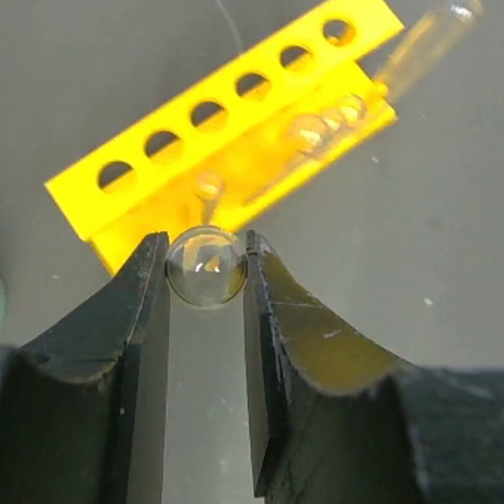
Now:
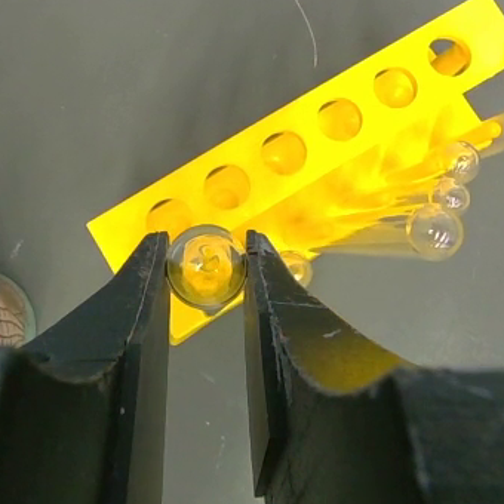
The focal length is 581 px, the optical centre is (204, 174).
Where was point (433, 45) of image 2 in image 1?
[326, 24]
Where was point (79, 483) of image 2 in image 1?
on the gripper
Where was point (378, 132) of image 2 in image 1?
[285, 95]
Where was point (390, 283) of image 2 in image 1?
[317, 237]
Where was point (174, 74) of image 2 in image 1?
[119, 73]
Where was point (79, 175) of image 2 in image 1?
[40, 164]
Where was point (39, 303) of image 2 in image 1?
[9, 277]
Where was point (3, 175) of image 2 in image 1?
out of view
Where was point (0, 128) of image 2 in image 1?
out of view
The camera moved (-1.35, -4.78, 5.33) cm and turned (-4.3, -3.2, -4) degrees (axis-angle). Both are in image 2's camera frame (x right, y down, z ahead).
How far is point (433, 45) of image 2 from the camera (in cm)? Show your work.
Same point in image 1: (326, 24)
Lens distortion: small
Corrected for the turn = (326, 24) rotated by (4.3, 3.2, 4) degrees = (376, -16)
Parallax in y = -16 - 45 = -61 px
Pixels from centre = -16 - 174 = -190 px
Depth = (focal length * move down - pixels from centre * move ahead) / parallax = (581 * (-4.78) - (-190) * 5.33) / (-61) = (-2777.18 - (-1012.7)) / (-61) = -1764.48 / (-61) = 28.9 cm
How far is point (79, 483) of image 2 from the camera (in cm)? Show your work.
Same point in image 1: it moves with the camera, so can't triangulate
Depth by eye: about 6.2 cm
